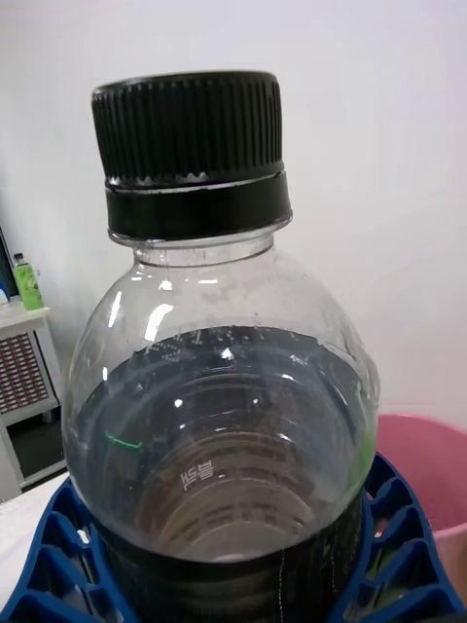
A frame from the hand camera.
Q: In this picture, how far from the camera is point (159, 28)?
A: 0.555 m
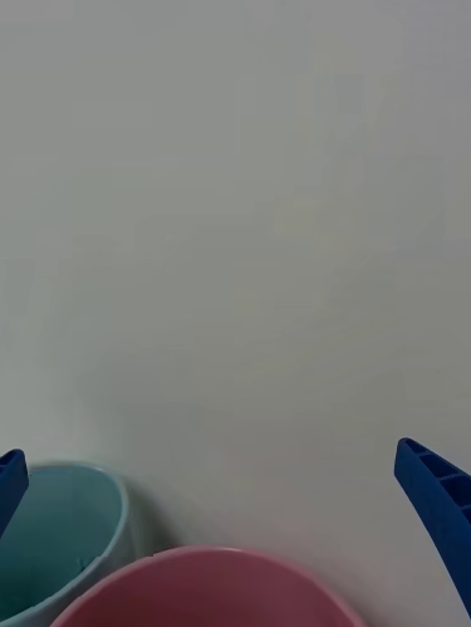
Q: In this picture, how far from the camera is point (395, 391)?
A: 0.225 m
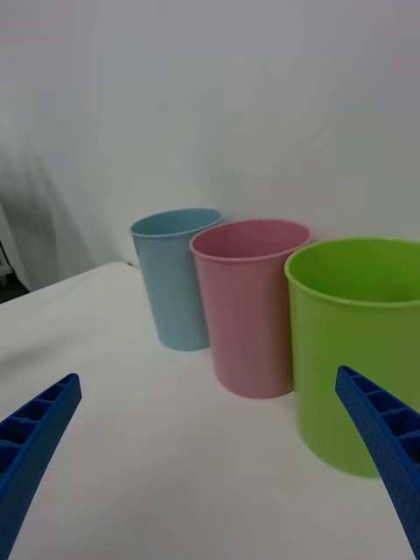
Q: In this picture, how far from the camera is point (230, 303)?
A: 0.438 m
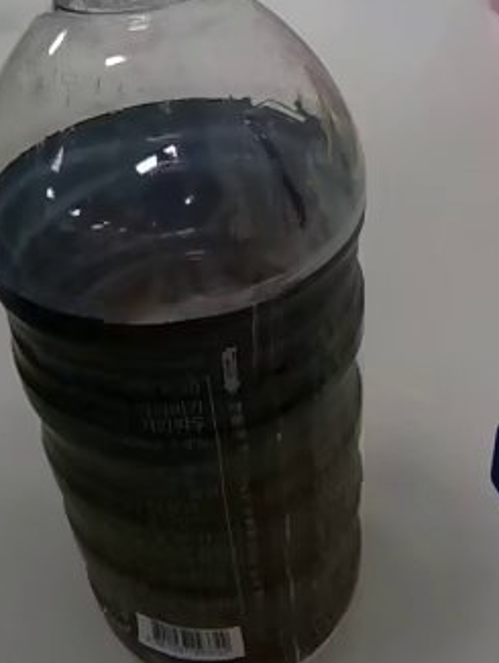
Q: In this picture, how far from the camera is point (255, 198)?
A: 0.114 m
